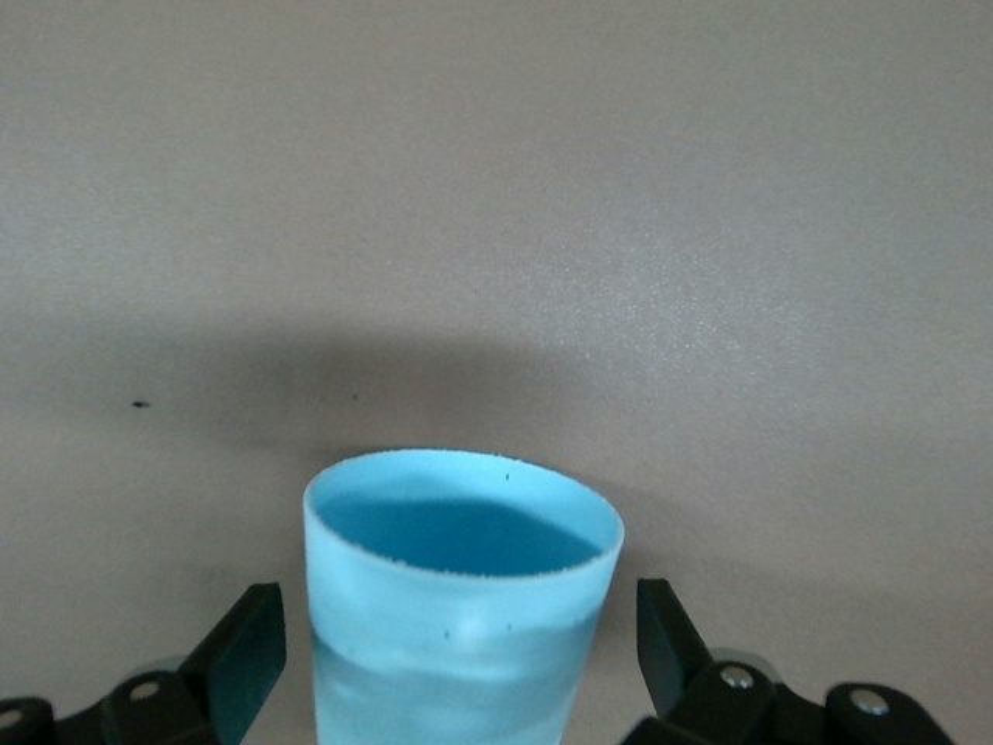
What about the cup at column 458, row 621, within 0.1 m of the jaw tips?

yes

